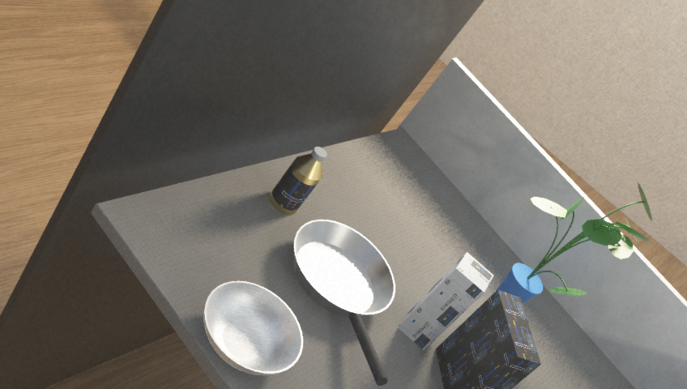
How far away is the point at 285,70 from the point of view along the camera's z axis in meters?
1.754

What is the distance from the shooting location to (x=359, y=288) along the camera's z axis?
5.876 feet

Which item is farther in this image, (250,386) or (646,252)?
(646,252)

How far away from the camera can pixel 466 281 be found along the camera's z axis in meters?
1.667

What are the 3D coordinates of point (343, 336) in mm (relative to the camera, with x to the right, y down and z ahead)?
(1, 277, 1675)

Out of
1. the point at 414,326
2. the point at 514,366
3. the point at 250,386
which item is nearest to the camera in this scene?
the point at 250,386

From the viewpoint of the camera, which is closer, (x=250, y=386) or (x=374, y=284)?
(x=250, y=386)

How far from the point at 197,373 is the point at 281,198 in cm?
97.7

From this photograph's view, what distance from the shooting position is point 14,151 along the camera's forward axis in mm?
2776

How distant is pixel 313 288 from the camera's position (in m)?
1.659

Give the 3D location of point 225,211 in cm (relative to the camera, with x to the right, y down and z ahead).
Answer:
(-23.8, 3.4, 173.7)

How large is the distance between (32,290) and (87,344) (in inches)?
19.26

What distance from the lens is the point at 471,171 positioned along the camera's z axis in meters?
2.260

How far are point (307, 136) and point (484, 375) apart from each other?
30.05 inches

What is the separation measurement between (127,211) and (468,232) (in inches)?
36.47

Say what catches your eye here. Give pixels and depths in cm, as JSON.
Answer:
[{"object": "bottle", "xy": [298, 181], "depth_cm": 177.5}, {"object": "pan", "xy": [344, 278], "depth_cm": 178.9}]

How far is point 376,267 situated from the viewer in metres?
1.835

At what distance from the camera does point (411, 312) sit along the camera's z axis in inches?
70.01
